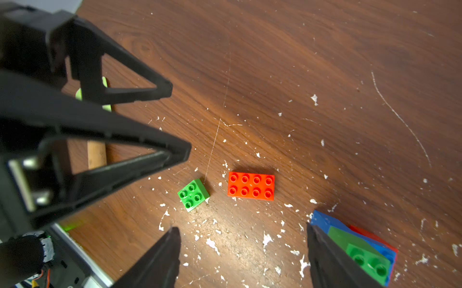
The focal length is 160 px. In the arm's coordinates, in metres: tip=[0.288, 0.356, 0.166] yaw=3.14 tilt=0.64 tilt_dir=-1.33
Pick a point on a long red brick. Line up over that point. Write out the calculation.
Long red brick: pixel (251, 186)
Where the gripper would land: (255, 200)
Error right in the image ~ -0.006 m
Error up in the image ~ 0.017 m
Image right, in the arm's axes = (cos(yaw), sin(yaw)) = (cos(3.14), sin(3.14)) = (-1.000, 0.002)
Image up, in the arm's axes = (-sin(yaw), cos(yaw)) = (-0.002, -1.000)
Move = error right * image right + error up * image up = -0.006 * (-1.000, 0.002) + 0.017 * (-0.002, -1.000) = (0.006, -0.017) m
Target = tip + move = (0.288, 0.356) + (0.006, -0.017) = (0.294, 0.339) m
Length of the move = sqrt(0.006**2 + (-0.017)**2) = 0.018 m
Lined up to begin with (within 0.02 m)? 0.018 < 0.02, so yes
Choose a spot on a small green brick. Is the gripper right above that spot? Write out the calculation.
Small green brick: pixel (193, 195)
Where the gripper would land: (255, 200)
Error right in the image ~ -0.089 m
Error up in the image ~ 0.004 m
Image right, in the arm's axes = (cos(yaw), sin(yaw)) = (cos(3.14), sin(3.14)) = (-1.000, 0.002)
Image up, in the arm's axes = (-sin(yaw), cos(yaw)) = (-0.002, -1.000)
Move = error right * image right + error up * image up = -0.089 * (-1.000, 0.002) + 0.004 * (-0.002, -1.000) = (0.089, -0.004) m
Target = tip + move = (0.288, 0.356) + (0.089, -0.004) = (0.377, 0.352) m
Length of the move = sqrt(0.089**2 + (-0.004)**2) = 0.089 m
Lined up (within 0.02 m)? 0.089 >= 0.02, so no
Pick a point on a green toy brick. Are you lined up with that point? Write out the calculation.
Green toy brick: pixel (362, 252)
Where the gripper would land: (255, 200)
Error right in the image ~ 0.089 m
Error up in the image ~ -0.022 m
Image right, in the arm's axes = (cos(yaw), sin(yaw)) = (cos(3.14), sin(3.14)) = (-1.000, 0.002)
Image up, in the arm's axes = (-sin(yaw), cos(yaw)) = (-0.002, -1.000)
Move = error right * image right + error up * image up = 0.089 * (-1.000, 0.002) + (-0.022) * (-0.002, -1.000) = (-0.089, 0.022) m
Target = tip + move = (0.288, 0.356) + (-0.089, 0.022) = (0.199, 0.378) m
Length of the move = sqrt((-0.089)**2 + 0.022**2) = 0.092 m
Lined up (within 0.02 m)? 0.092 >= 0.02, so no
